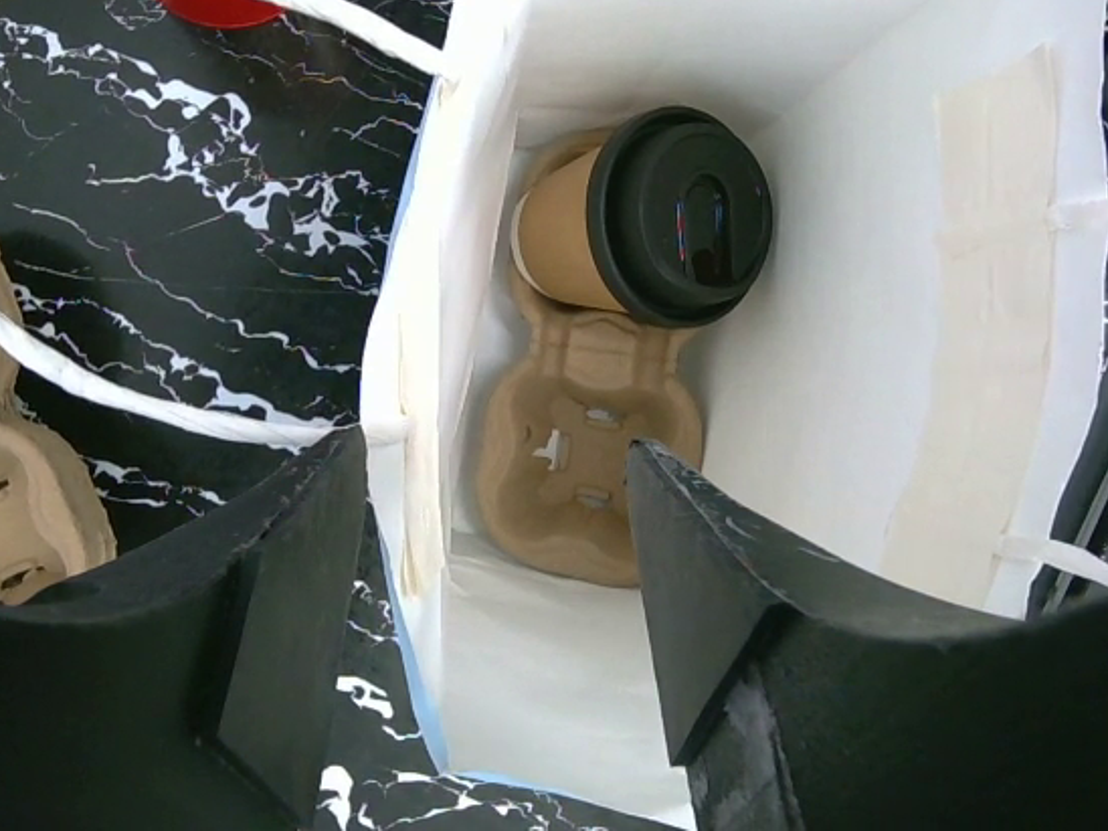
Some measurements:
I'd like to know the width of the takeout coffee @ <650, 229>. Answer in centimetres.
10cm
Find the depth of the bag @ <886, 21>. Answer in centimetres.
23cm
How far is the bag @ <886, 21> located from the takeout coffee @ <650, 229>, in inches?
4in
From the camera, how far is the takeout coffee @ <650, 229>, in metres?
0.30m
